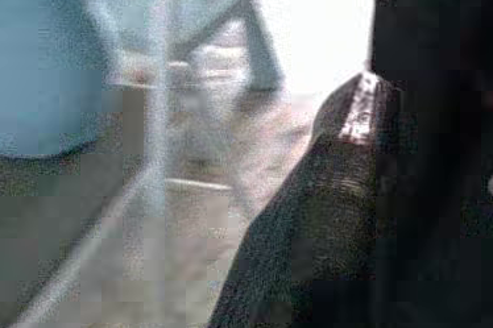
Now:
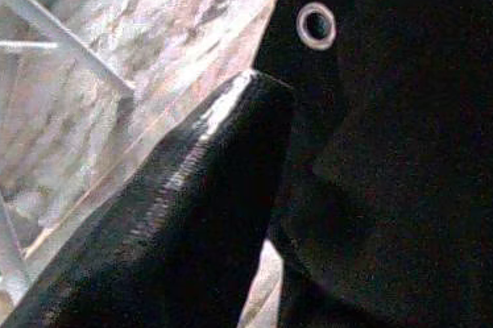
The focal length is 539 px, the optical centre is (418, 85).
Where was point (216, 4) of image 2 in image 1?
hidden
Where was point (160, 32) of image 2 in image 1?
hidden
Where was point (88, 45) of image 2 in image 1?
[239, 192]
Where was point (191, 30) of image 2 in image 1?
hidden
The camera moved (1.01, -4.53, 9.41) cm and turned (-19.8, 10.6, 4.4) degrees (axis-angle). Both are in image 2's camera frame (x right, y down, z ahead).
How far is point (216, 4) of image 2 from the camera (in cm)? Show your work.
In image 1: hidden, so can't triangulate
Depth by eye ≈ 95.1 cm
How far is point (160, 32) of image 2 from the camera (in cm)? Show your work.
In image 1: hidden, so can't triangulate
Depth by eye ≈ 90.9 cm
